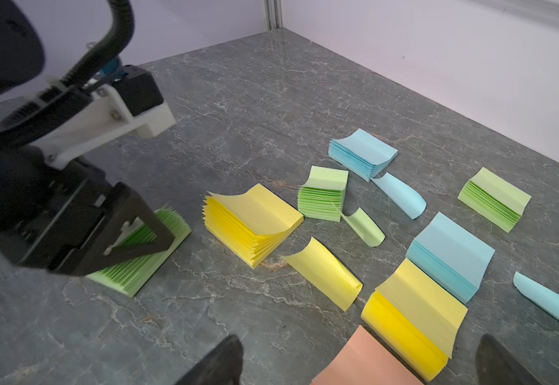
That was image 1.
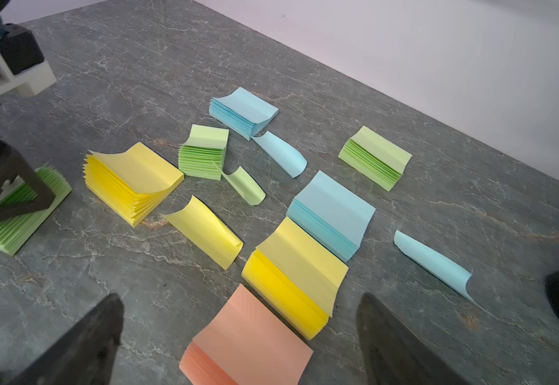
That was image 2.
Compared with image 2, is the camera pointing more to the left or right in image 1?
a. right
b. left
b
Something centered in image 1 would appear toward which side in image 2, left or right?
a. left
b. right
a
